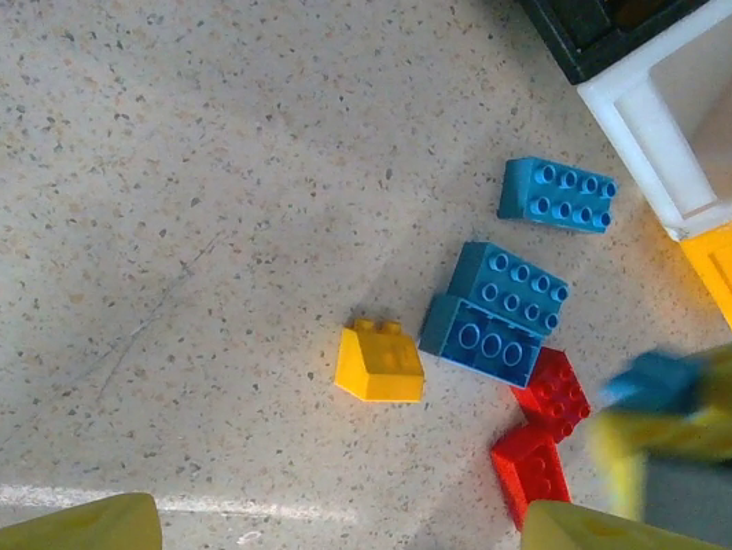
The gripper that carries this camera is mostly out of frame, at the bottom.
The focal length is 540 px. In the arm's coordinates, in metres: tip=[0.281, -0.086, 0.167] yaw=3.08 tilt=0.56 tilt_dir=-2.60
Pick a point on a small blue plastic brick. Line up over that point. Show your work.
Small blue plastic brick: at (544, 191)
Where the gripper would land: (176, 353)
Gap right in the picture ≈ 0.187 m
Gap up in the picture ≈ 0.074 m
Picture right, in the arm's axes = (cos(yaw), sin(yaw)) = (cos(3.08), sin(3.08)) = (-0.998, 0.062)
Picture up, in the arm's axes = (-sin(yaw), cos(yaw)) = (-0.062, -0.998)
Move = gap right × picture right + gap up × picture up = 0.187 × (-0.998, 0.062) + 0.074 × (-0.062, -0.998) = (-0.191, -0.062) m
New position = tip + move = (0.281, -0.086) + (-0.191, -0.062) = (0.090, -0.148) m
Distance to move = √((-0.191)² + (-0.062)²) = 0.201 m
Lined up before moving (within 0.02 m)? 0.201 ≥ 0.02, so no
